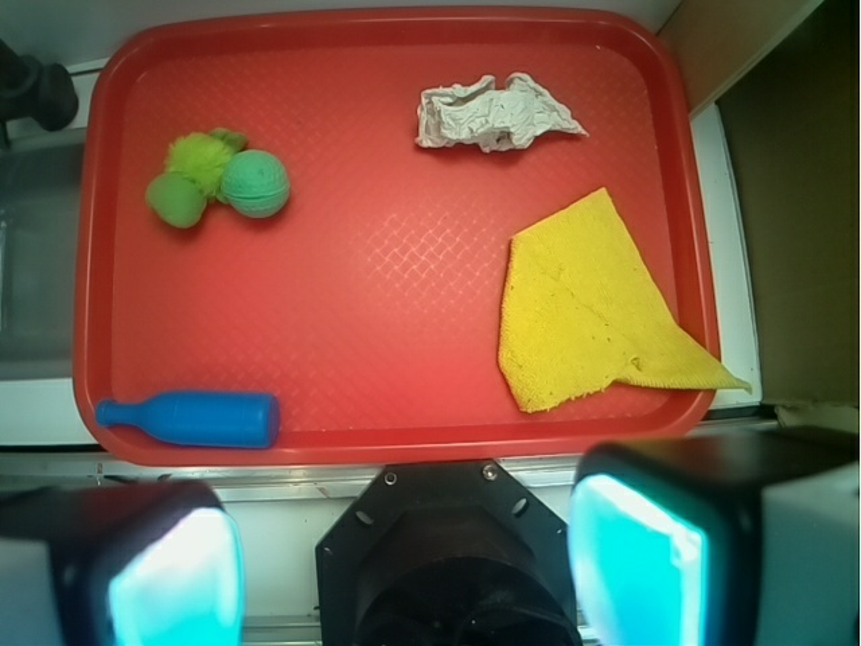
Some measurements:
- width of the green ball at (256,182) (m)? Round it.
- 0.04 m
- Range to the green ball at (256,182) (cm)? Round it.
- 25 cm
